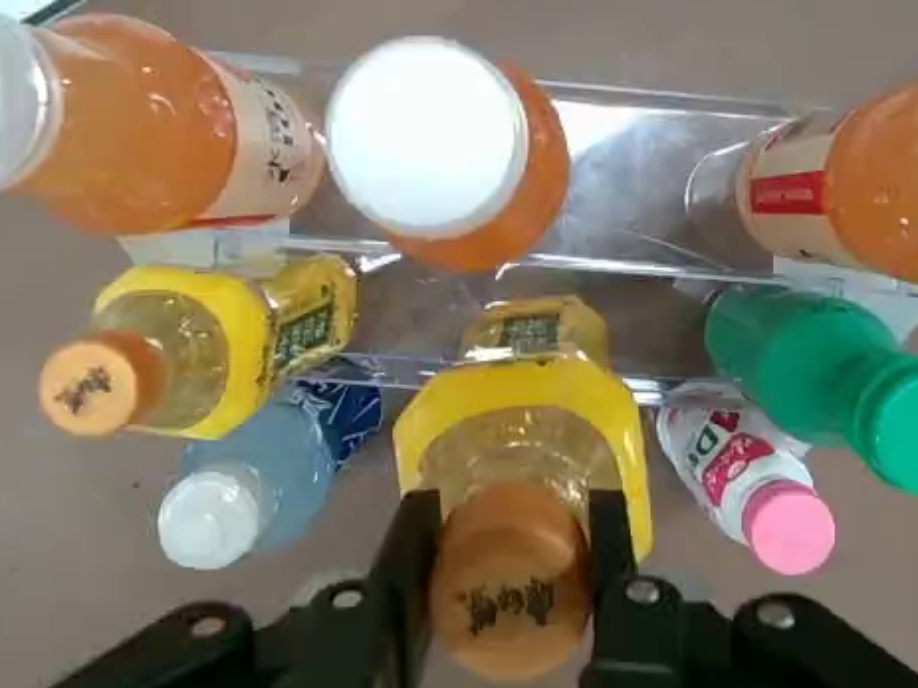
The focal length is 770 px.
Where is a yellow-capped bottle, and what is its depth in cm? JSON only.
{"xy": [183, 353], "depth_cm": 24.5}
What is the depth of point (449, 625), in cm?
12.7
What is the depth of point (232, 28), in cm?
51.8
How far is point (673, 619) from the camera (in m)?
0.10
